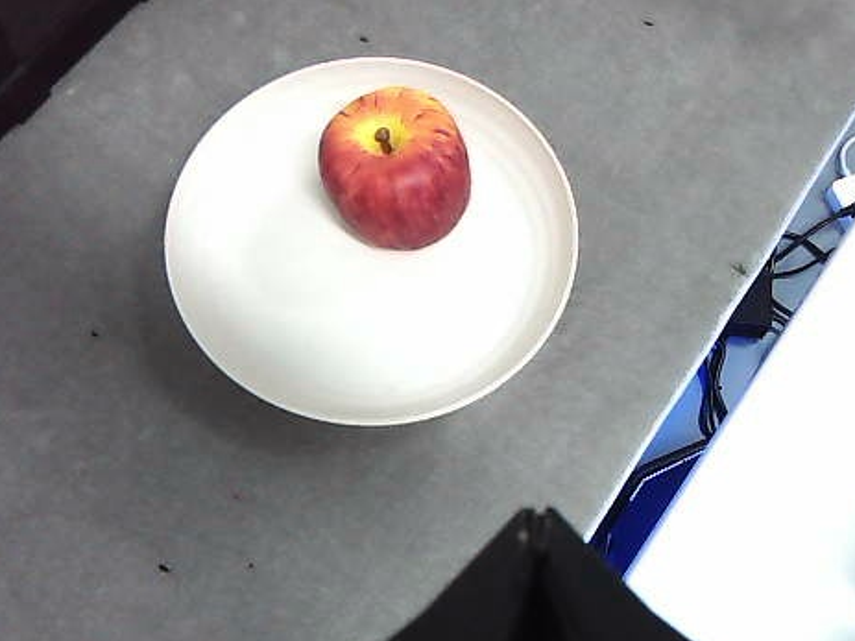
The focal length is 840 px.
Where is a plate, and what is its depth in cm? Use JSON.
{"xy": [344, 329], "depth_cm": 41.9}
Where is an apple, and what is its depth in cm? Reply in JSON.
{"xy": [394, 161], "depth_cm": 40.2}
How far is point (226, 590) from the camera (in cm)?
38.5
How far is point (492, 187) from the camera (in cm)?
44.7
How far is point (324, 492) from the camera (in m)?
0.401
